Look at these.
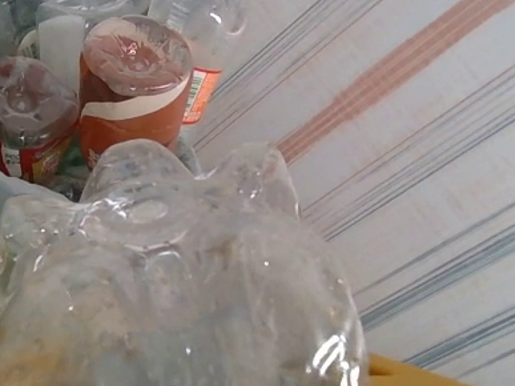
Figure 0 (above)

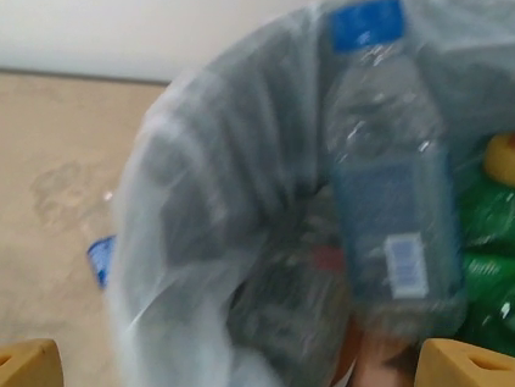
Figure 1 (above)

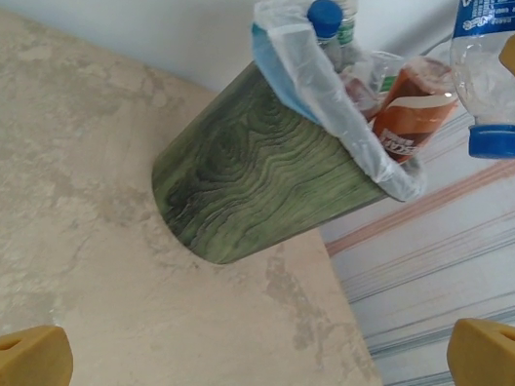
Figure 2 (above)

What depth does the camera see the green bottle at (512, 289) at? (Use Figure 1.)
Looking through the camera, the green bottle at (512, 289) is about 24.4 centimetres away.
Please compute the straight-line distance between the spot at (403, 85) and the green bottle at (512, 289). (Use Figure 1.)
distance from the spot at (403, 85) to the green bottle at (512, 289) is roughly 12.0 centimetres
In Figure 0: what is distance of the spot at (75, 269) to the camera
Looking through the camera, the spot at (75, 269) is about 7.1 centimetres away.
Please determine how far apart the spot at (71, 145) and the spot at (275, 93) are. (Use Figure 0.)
From the spot at (71, 145) to the spot at (275, 93) it is 39.8 centimetres.
